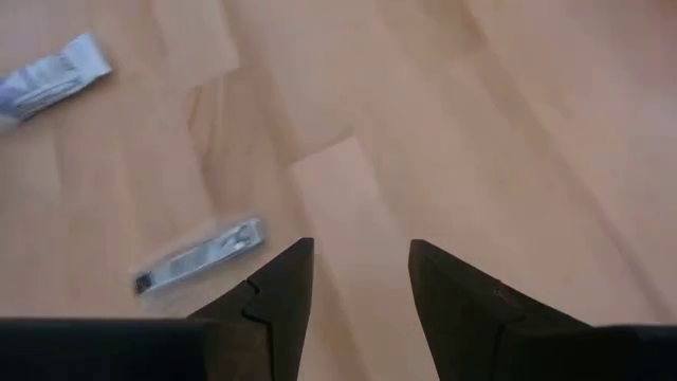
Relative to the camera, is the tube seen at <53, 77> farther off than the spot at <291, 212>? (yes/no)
Yes
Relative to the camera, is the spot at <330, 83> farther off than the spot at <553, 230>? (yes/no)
Yes
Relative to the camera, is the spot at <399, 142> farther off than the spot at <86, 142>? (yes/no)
No
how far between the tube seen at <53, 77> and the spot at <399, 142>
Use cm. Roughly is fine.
About 23 centimetres
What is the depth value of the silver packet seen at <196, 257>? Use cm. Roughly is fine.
About 18 centimetres
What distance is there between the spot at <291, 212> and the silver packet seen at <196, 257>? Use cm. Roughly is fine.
About 6 centimetres
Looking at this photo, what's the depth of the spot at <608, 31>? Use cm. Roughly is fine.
About 19 centimetres
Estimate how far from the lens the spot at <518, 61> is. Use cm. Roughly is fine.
About 19 centimetres
